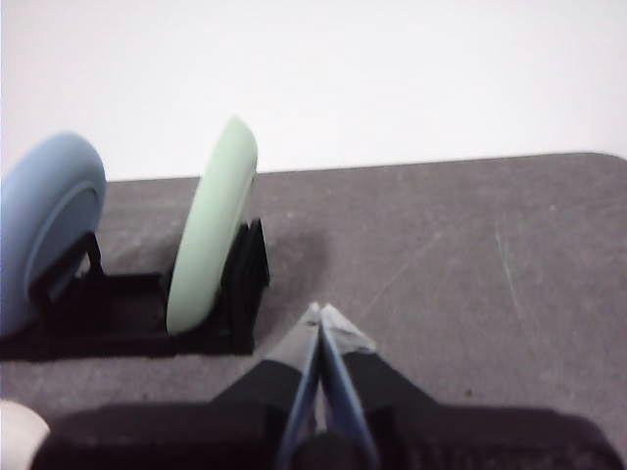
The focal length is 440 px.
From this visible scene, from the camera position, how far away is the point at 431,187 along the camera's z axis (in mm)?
680

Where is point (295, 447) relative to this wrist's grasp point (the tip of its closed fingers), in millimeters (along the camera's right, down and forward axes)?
(-5, 14, -52)

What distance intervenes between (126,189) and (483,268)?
603 millimetres

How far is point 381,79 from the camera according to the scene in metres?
0.733

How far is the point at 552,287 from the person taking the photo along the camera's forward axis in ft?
1.433

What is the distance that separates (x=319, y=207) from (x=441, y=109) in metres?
0.287

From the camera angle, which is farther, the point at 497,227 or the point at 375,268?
the point at 497,227

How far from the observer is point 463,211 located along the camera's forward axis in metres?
0.599

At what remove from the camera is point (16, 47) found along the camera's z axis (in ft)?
2.378

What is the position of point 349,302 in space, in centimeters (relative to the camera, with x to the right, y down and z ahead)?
(2.8, 6.9, 44.2)

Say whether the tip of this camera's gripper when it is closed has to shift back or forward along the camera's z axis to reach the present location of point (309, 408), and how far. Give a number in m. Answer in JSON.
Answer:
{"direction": "back", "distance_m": 0.026}

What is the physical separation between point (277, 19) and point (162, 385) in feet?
1.884

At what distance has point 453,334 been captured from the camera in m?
0.389

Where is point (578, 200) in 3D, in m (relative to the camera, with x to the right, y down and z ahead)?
(0.349, -0.046, 0.603)

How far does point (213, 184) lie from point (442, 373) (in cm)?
22.7

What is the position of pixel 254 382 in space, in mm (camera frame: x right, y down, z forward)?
(-13, 29, 87)

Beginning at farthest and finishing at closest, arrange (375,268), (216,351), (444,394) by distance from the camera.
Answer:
(375,268) → (216,351) → (444,394)

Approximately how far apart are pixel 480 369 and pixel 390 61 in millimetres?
536

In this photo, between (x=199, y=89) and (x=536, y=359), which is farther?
(x=199, y=89)

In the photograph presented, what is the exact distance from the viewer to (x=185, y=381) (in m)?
0.364

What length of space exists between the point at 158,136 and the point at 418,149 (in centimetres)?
46.4

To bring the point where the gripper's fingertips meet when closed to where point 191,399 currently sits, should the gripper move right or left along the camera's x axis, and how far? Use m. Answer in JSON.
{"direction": "left", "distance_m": 0.101}

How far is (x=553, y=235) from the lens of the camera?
1.722ft

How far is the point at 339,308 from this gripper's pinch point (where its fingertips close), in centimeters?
30.4

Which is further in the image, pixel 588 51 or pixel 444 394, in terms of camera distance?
pixel 588 51

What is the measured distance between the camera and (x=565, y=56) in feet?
2.319

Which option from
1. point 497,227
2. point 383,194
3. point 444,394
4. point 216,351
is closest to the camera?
point 444,394
